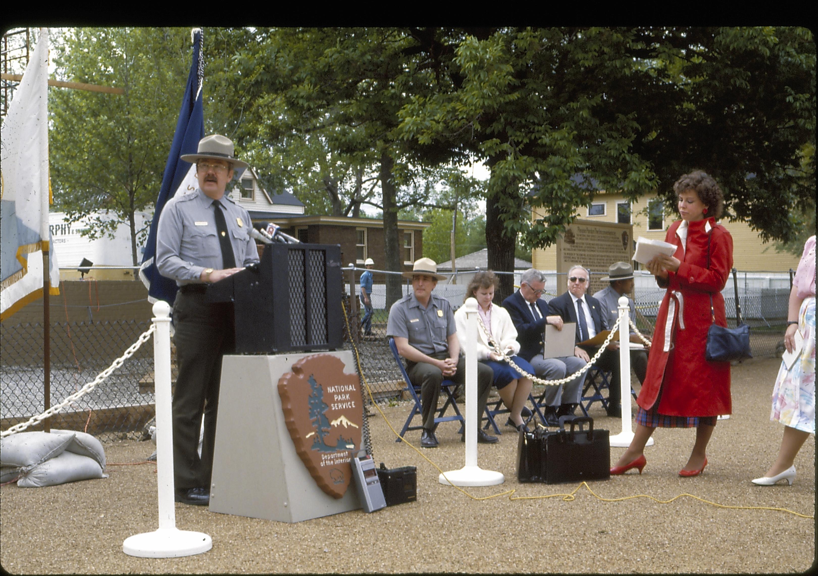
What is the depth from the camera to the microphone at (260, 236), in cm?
517.6
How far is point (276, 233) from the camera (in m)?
5.105
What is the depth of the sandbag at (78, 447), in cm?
606.2
